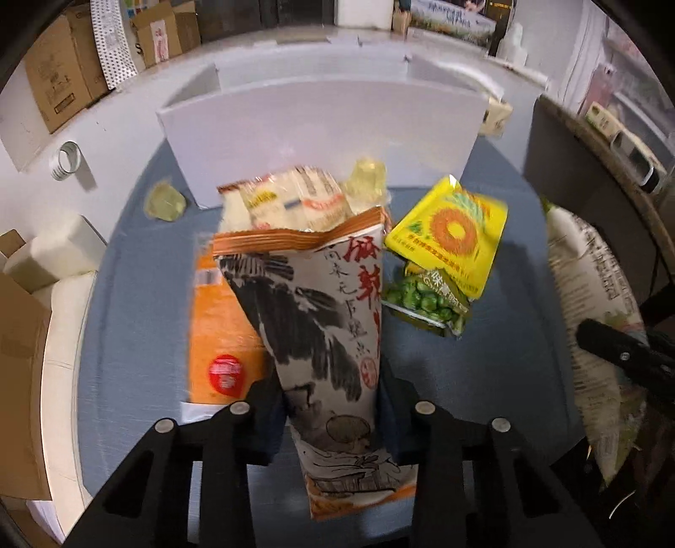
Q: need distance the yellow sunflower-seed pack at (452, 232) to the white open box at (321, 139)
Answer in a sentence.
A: The segment joining the yellow sunflower-seed pack at (452, 232) and the white open box at (321, 139) has a length of 136 mm.
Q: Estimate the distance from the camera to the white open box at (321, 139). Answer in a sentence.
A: Along the camera's viewing axis, the white open box at (321, 139) is 187 mm out.
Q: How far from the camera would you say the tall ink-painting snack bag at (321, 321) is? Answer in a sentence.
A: The range from the camera to the tall ink-painting snack bag at (321, 321) is 88 mm.
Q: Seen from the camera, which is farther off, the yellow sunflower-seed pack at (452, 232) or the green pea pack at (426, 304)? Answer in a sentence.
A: Of the yellow sunflower-seed pack at (452, 232) and the green pea pack at (426, 304), the more remote from the camera is the yellow sunflower-seed pack.
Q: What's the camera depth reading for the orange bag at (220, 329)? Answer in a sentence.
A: In this image, the depth of the orange bag at (220, 329) is roughly 160 mm.
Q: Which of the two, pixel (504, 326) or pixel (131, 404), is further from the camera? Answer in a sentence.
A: Comparing pixel (504, 326) with pixel (131, 404), the object at greater depth is pixel (504, 326).
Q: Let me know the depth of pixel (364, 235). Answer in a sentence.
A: The camera is separated from pixel (364, 235) by 87 mm.
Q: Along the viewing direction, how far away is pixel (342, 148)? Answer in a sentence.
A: The depth of pixel (342, 148) is 198 mm.
